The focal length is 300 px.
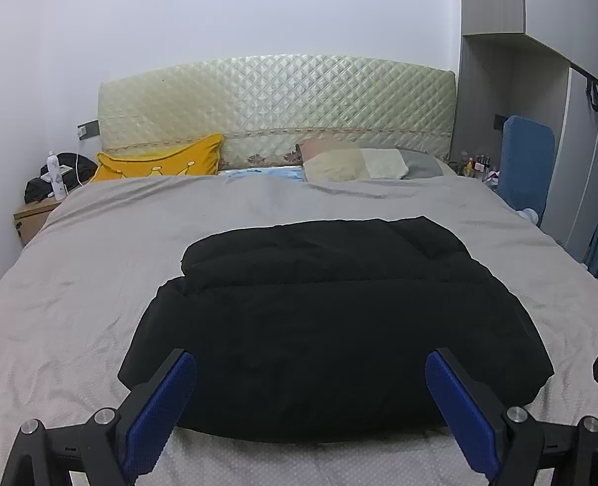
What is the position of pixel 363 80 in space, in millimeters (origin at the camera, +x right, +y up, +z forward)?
(280, 739, 1209)

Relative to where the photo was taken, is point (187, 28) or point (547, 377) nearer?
point (547, 377)

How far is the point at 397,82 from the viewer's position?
1.21m

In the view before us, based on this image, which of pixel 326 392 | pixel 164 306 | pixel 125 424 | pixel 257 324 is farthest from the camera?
pixel 164 306

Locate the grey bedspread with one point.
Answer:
[45, 316]

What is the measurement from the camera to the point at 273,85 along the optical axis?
1.21 metres

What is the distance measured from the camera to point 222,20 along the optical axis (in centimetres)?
108.5

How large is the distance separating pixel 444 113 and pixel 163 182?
131.2 centimetres

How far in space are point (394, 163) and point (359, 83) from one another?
1.400 feet

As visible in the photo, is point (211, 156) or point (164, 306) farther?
point (211, 156)

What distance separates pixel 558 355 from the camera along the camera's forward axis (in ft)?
1.18

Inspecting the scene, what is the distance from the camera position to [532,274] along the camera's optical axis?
0.57m

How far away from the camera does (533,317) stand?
0.44 meters

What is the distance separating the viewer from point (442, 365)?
0.10m

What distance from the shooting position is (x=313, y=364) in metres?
0.26

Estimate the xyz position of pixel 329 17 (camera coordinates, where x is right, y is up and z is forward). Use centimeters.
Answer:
(12.8, 105.7, 111.8)

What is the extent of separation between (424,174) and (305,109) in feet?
1.93

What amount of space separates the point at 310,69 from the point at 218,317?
1.24 m
